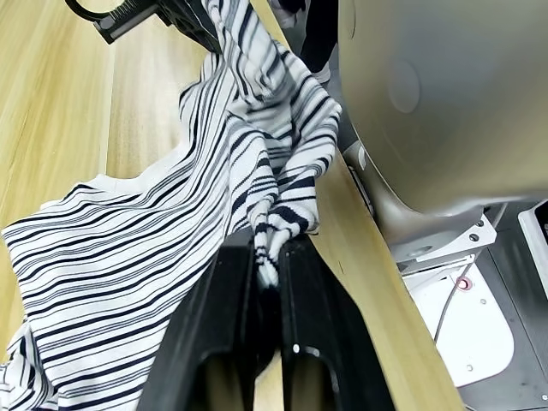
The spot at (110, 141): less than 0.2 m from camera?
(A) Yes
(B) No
(B) No

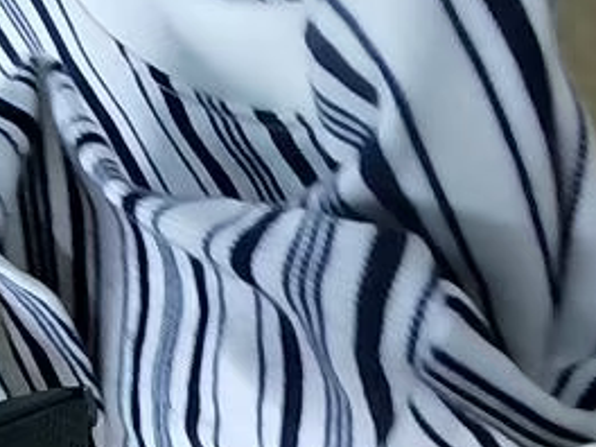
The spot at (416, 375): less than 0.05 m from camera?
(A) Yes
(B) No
(B) No

